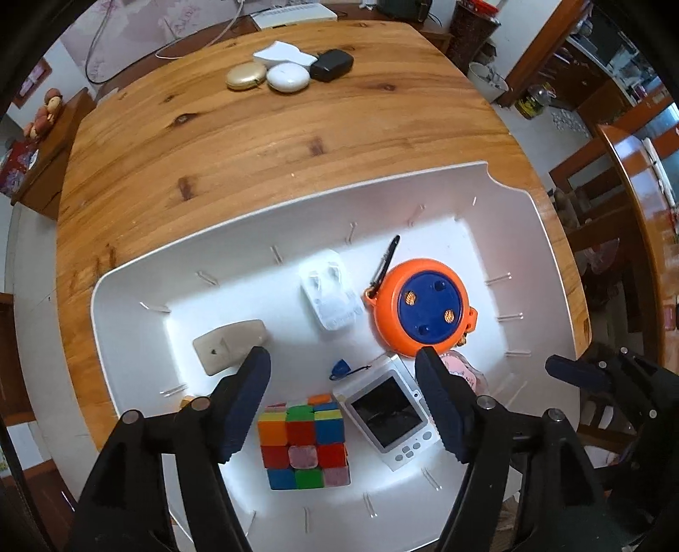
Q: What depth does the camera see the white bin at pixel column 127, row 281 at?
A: Approx. 12.6 cm
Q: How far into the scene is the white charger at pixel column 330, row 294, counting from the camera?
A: Approx. 20.8 cm
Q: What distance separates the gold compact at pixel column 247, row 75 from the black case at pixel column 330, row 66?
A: Approx. 10.2 cm
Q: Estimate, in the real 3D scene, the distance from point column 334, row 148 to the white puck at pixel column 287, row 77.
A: Approx. 11.4 cm
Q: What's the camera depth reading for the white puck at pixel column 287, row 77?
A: Approx. 22.3 cm
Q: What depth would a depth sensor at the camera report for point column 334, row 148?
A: Approx. 23.3 cm
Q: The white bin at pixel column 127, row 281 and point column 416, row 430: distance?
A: Approx. 23.2 cm
